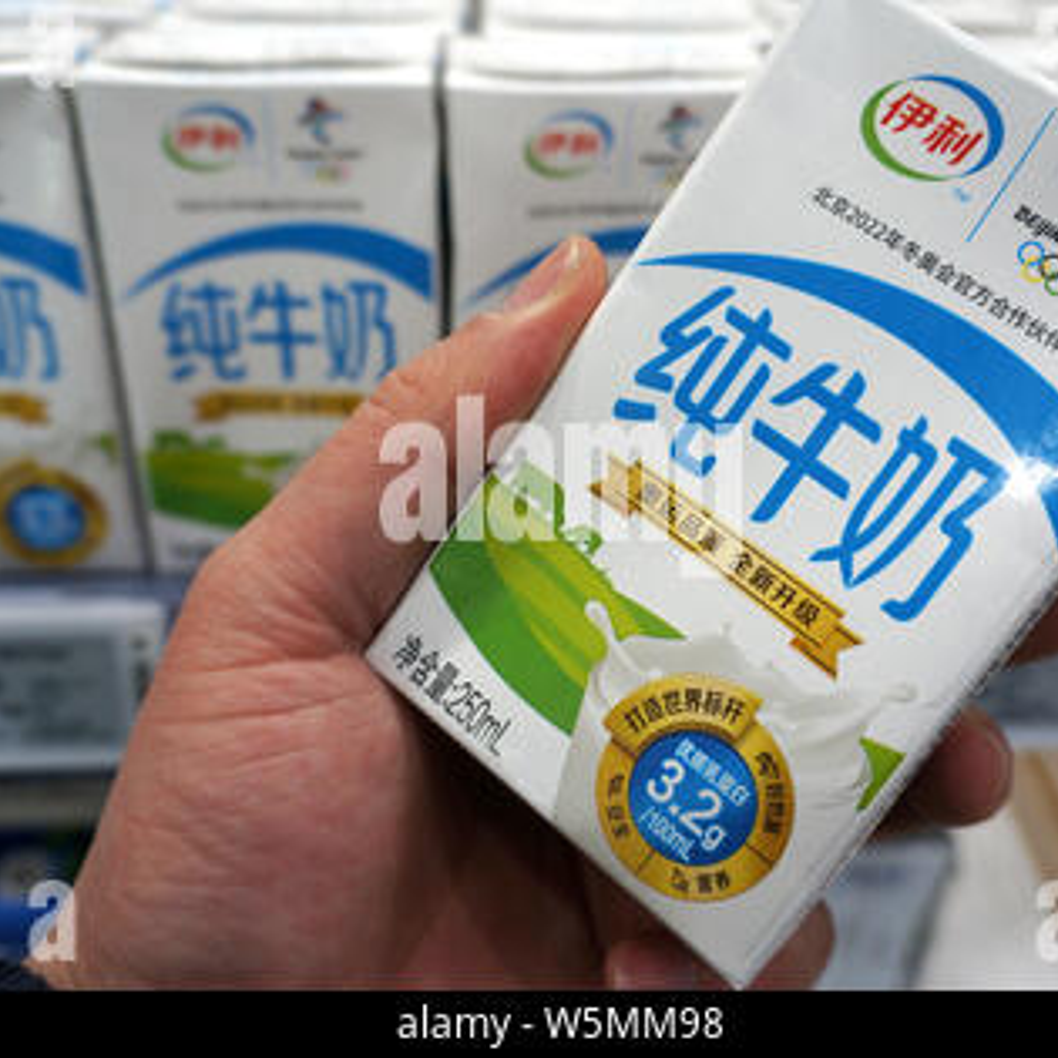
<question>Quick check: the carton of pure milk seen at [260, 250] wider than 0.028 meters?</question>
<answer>Yes.</answer>
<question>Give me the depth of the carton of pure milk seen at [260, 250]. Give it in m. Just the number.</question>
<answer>0.266</answer>
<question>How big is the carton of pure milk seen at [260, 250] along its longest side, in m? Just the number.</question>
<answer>0.097</answer>
